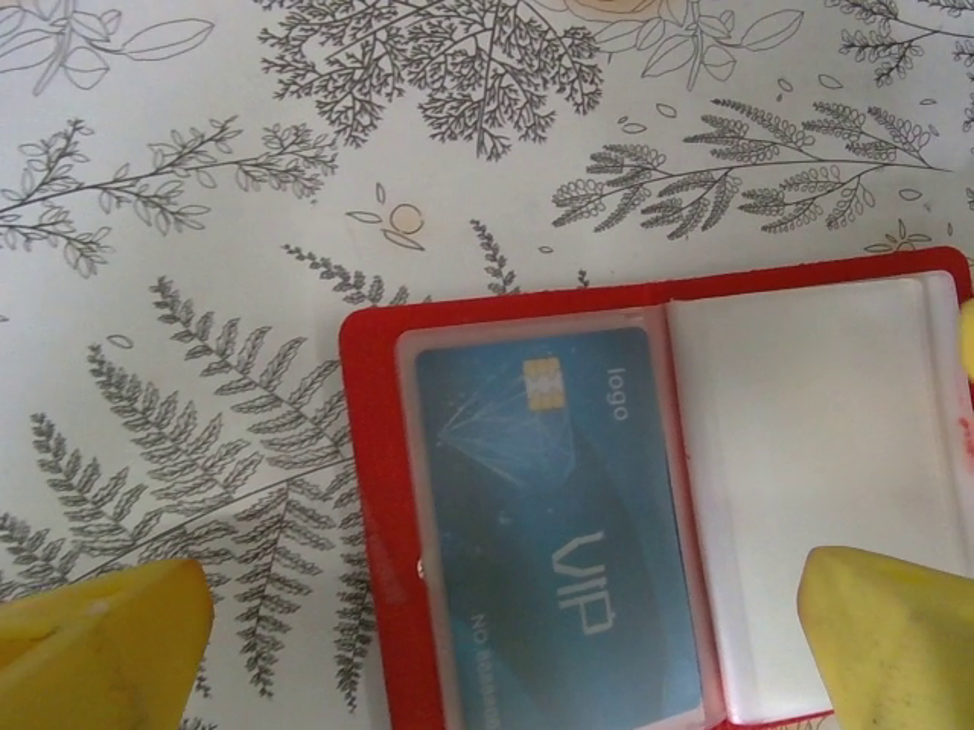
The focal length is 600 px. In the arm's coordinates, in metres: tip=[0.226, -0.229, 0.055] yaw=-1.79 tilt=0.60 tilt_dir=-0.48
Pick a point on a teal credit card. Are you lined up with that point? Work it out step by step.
Teal credit card: at (563, 566)
Where the gripper would land if it went straight down: (478, 549)
Offset right in the picture ≈ 0.019 m
Offset up in the picture ≈ -0.005 m
Picture right, in the arm's axes = (cos(yaw), sin(yaw)) = (cos(-1.79), sin(-1.79)) = (-0.217, -0.976)
Picture up, in the arm's axes = (-sin(yaw), cos(yaw)) = (0.976, -0.217)
Move = offset right × picture right + offset up × picture up = 0.019 × (-0.217, -0.976) + (-0.005) × (0.976, -0.217) = (-0.009, -0.017) m
Target = tip + move = (0.226, -0.229) + (-0.009, -0.017) = (0.217, -0.246) m
Distance to move = √((-0.009)² + (-0.017)²) = 0.019 m
Lined up (within 0.02 m)? 0.019 < 0.02, so yes
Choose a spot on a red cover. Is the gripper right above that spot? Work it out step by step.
Red cover: at (370, 333)
Where the gripper would land if it went straight down: (478, 549)
Offset right in the picture ≈ -0.022 m
Offset up in the picture ≈ 0.045 m
Picture right, in the arm's axes = (cos(yaw), sin(yaw)) = (cos(-1.79), sin(-1.79)) = (-0.217, -0.976)
Picture up, in the arm's axes = (-sin(yaw), cos(yaw)) = (0.976, -0.217)
Move = offset right × picture right + offset up × picture up = -0.022 × (-0.217, -0.976) + 0.045 × (0.976, -0.217) = (0.049, 0.012) m
Target = tip + move = (0.226, -0.229) + (0.049, 0.012) = (0.275, -0.217) m
Distance to move = √(0.049² + 0.012²) = 0.050 m
Lined up (within 0.02 m)? 0.050 ≥ 0.02, so no
